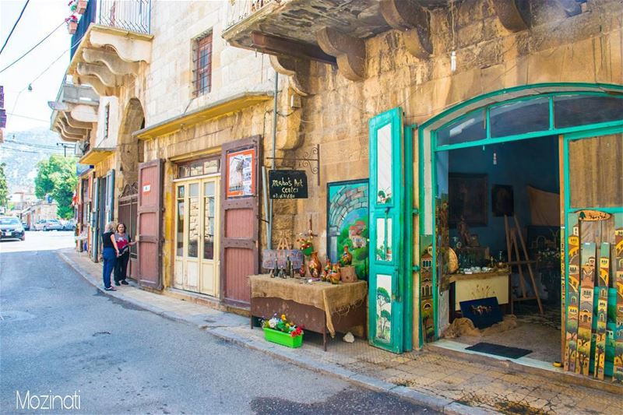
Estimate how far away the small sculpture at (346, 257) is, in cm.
632.0
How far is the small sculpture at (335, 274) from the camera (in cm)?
612.5
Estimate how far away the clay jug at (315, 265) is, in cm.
651.2
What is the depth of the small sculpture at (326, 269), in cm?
628.1
